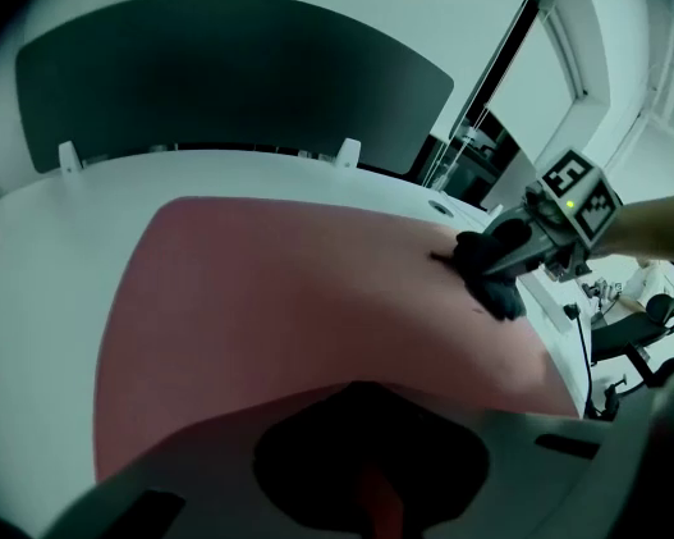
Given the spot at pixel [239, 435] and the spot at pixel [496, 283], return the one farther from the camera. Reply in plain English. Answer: Out of the spot at pixel [239, 435] and the spot at pixel [496, 283], the one further from the camera is the spot at pixel [496, 283].
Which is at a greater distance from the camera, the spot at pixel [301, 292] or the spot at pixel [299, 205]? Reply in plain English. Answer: Of the spot at pixel [301, 292] and the spot at pixel [299, 205], the one sitting further away is the spot at pixel [299, 205].
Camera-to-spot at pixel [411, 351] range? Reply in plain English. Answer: The distance from the camera to the spot at pixel [411, 351] comes out to 13.0cm.
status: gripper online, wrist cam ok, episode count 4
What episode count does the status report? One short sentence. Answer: The status reports an episode count of 4.
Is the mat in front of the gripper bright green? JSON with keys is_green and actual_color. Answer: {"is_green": false, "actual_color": "pinkish red"}
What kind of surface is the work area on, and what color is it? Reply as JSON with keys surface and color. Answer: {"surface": "table", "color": "white"}
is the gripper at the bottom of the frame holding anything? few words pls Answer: Nothing that I can see
